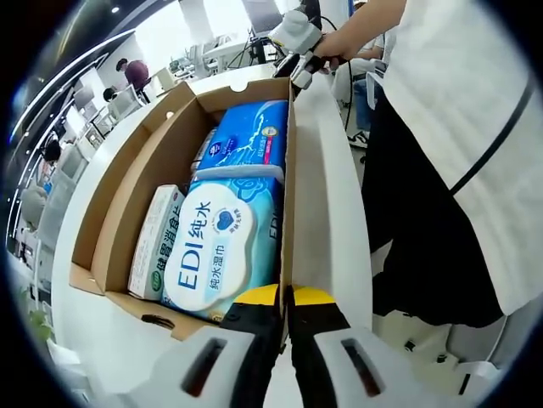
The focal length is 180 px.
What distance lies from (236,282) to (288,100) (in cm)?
24.2

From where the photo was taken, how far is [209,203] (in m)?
0.150

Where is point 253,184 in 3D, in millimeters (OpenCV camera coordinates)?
(-25, -22, 164)

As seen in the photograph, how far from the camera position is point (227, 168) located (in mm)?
172

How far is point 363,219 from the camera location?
18.8 centimetres

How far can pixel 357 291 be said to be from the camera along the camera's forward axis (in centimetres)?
15.2

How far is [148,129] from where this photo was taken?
0.906ft

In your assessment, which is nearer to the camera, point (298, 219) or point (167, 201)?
point (167, 201)

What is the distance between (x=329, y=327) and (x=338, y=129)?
281 millimetres

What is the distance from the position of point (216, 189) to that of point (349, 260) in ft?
0.483

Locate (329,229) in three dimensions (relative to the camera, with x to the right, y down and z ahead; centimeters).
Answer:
(5.3, 2.3, 18.9)

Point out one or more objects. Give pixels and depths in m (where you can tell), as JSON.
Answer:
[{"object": "small green-and-white carton", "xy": [153, 242], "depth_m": 0.134}, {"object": "brown shoe box", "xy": [120, 212]}]

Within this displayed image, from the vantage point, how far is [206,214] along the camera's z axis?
145 mm

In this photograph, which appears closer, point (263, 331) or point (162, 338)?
point (263, 331)

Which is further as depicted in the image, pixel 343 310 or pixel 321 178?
pixel 321 178

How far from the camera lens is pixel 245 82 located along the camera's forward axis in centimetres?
44.1

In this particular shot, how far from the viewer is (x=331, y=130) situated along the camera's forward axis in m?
0.267

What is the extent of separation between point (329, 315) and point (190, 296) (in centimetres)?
10.3
